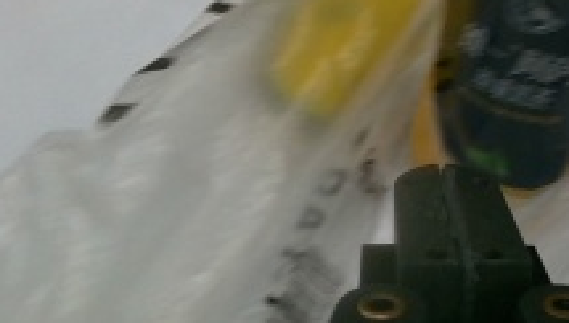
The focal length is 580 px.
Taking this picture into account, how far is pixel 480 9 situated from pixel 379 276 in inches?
2.70

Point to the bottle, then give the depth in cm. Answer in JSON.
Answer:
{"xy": [541, 86], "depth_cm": 12.7}

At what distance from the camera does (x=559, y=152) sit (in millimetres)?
146

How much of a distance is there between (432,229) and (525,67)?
5.8 centimetres

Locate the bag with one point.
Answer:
[91, 284]

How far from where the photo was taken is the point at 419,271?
0.078 meters

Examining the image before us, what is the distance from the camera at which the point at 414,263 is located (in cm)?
7.8

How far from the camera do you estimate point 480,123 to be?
14.5cm

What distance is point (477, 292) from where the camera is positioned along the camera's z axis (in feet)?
0.243

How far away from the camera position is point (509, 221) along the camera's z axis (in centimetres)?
8.6

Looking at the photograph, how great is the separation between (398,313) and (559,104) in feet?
0.286

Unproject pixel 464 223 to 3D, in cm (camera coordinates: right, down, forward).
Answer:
(2.8, 1.0, 8.6)

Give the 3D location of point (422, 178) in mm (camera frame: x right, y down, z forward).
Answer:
(28, 4, 114)

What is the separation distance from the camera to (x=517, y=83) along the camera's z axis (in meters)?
0.129

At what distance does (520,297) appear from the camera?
69 mm
